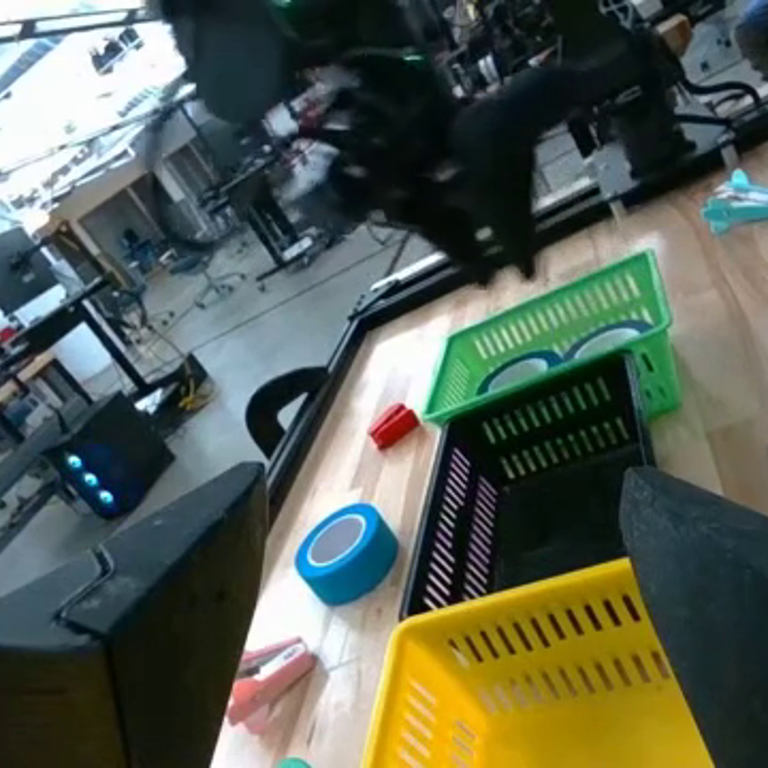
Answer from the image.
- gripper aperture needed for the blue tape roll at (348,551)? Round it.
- It's about 0.06 meters across.
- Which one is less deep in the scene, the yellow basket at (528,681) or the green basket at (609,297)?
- The yellow basket is nearer the lens.
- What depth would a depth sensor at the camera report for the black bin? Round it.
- Its depth is about 0.40 meters.
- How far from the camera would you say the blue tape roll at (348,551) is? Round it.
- The blue tape roll at (348,551) sits about 0.41 meters away.
